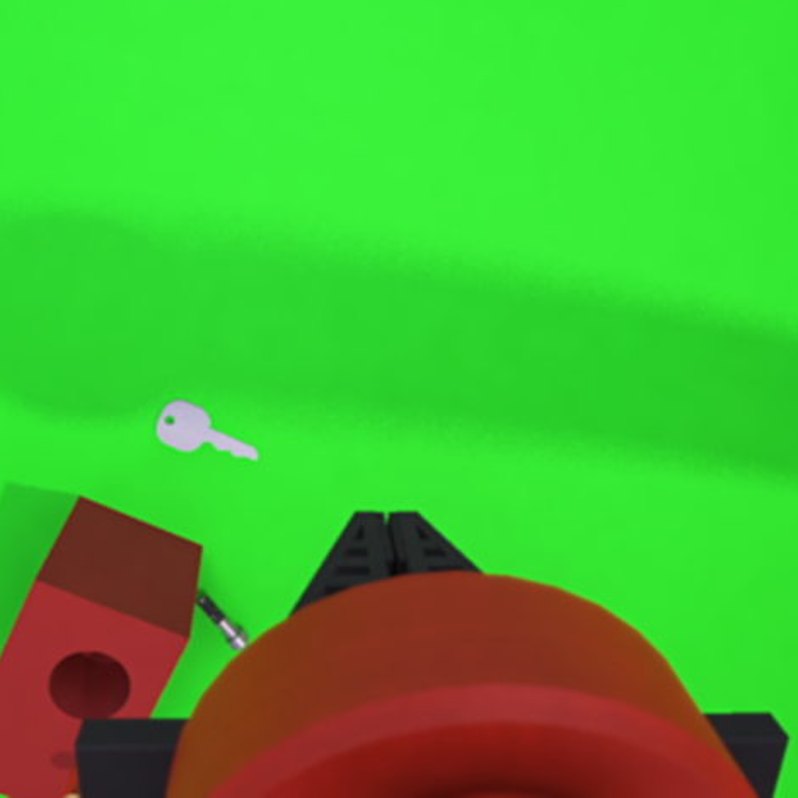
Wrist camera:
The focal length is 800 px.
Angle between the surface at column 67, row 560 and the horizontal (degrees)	90
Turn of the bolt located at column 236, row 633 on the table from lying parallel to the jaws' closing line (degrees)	52
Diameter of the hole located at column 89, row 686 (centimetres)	3
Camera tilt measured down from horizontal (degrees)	71
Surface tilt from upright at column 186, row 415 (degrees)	89
